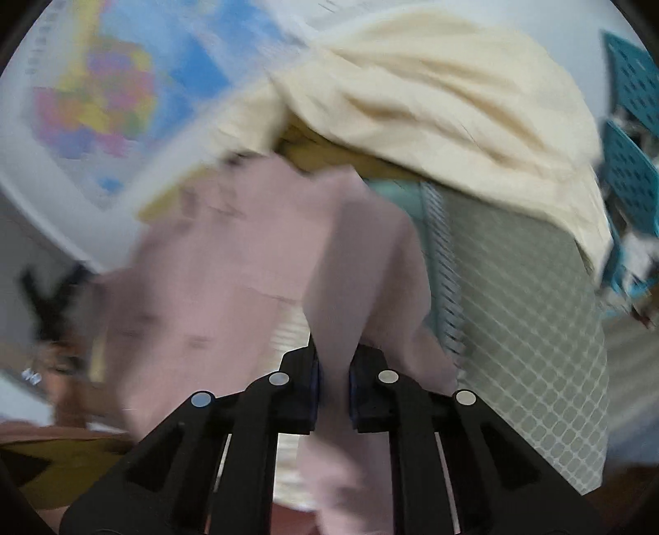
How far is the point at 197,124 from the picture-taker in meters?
0.40

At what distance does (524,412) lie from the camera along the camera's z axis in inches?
3.84

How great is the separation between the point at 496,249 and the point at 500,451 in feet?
0.57

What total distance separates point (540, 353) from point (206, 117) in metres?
0.57

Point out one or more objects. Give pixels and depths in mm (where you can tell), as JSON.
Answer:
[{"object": "grey-green quilted cover", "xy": [527, 329], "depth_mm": 126}, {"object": "pink shirt", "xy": [350, 264]}, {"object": "cream cloth", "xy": [433, 95]}]

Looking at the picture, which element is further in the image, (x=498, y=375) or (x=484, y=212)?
(x=484, y=212)

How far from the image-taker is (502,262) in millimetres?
165

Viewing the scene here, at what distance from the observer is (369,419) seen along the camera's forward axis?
6.5 centimetres

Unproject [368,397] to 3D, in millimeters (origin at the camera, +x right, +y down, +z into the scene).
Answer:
(12, 40, 71)

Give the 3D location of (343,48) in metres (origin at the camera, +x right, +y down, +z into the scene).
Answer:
(0.015, -0.234, 0.197)

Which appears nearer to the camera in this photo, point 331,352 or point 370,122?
point 331,352

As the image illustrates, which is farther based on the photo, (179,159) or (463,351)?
(179,159)

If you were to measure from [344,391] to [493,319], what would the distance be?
12.1 cm

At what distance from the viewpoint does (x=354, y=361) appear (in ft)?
0.29

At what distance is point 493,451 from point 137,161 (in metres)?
0.77

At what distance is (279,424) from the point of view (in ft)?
0.21

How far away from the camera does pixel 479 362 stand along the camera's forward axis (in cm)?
13.4

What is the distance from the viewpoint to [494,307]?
150 mm
